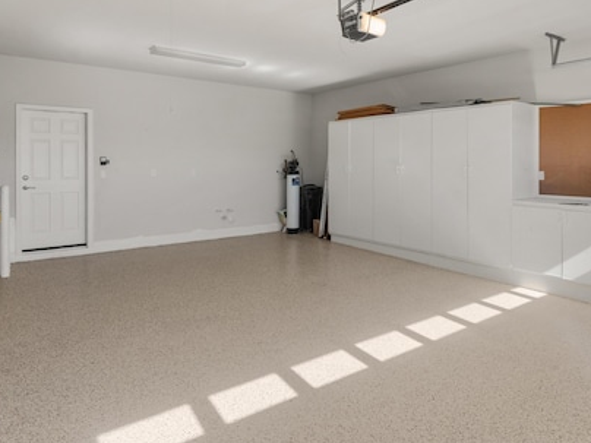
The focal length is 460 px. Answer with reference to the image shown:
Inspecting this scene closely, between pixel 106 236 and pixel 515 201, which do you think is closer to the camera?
pixel 515 201

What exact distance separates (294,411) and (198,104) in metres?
6.27

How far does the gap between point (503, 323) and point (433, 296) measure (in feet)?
3.01

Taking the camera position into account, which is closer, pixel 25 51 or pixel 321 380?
pixel 321 380

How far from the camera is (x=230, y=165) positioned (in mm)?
8277

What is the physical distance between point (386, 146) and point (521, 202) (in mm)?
2225

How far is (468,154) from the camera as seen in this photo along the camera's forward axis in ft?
17.2

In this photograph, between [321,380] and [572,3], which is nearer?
[321,380]

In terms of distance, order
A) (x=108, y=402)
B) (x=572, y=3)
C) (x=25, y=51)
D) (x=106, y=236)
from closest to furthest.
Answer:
(x=108, y=402) → (x=572, y=3) → (x=25, y=51) → (x=106, y=236)

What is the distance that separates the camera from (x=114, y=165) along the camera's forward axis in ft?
23.9

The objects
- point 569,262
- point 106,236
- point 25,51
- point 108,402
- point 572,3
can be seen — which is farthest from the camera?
point 106,236

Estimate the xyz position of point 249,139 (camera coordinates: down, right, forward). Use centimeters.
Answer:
(-150, -80, 842)

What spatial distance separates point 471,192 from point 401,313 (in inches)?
79.6

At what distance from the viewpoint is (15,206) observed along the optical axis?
6680 mm

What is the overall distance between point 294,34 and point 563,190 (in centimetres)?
351

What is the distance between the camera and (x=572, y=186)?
482cm

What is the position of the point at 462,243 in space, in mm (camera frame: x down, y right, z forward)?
(268, 2048, 5405)

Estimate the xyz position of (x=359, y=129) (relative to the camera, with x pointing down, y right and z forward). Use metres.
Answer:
(-1.43, 1.00, 6.93)

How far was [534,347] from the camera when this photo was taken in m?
3.24

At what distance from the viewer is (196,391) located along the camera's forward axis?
2.86 m

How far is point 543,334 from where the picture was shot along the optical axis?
11.4ft

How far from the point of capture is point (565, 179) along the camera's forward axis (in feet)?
16.0

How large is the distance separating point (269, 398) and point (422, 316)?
1788mm
